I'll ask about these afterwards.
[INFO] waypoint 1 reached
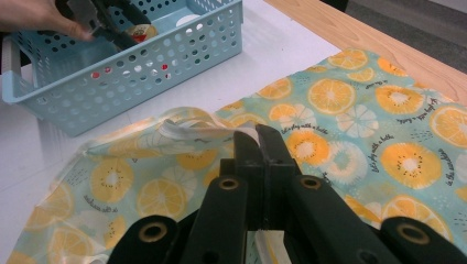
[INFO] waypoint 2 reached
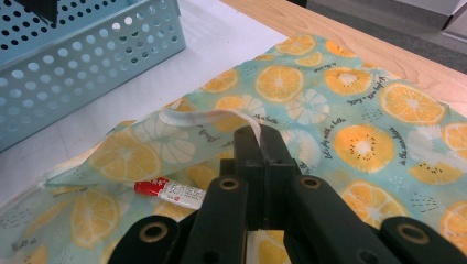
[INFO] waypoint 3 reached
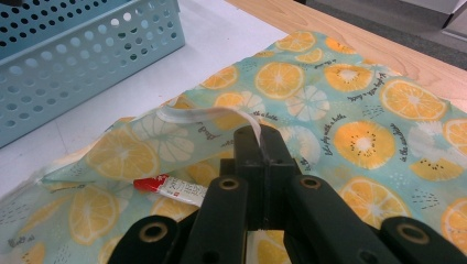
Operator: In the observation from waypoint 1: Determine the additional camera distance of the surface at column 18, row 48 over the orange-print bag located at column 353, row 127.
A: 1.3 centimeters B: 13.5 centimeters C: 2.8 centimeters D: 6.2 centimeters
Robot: D: 6.2 centimeters
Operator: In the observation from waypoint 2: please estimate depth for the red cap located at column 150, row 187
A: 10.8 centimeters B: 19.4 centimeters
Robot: B: 19.4 centimeters
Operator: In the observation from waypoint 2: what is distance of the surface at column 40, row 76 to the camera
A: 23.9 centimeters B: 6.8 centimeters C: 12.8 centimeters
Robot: A: 23.9 centimeters
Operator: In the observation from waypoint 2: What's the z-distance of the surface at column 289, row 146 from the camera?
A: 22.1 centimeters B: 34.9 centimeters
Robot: A: 22.1 centimeters
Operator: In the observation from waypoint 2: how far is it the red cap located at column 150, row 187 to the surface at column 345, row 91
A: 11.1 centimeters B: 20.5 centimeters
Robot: B: 20.5 centimeters
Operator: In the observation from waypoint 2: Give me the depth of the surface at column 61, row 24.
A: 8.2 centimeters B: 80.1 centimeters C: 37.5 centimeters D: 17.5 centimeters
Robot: C: 37.5 centimeters
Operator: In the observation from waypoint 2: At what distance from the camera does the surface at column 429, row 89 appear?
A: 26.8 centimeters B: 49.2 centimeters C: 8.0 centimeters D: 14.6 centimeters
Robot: A: 26.8 centimeters
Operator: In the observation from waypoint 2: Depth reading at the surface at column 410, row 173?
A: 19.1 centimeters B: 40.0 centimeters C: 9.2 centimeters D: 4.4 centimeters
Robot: A: 19.1 centimeters
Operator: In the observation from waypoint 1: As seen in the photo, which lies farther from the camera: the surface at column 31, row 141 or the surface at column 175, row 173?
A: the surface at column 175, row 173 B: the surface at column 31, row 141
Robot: B: the surface at column 31, row 141
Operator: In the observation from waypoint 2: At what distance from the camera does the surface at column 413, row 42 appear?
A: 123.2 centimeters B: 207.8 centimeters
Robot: A: 123.2 centimeters
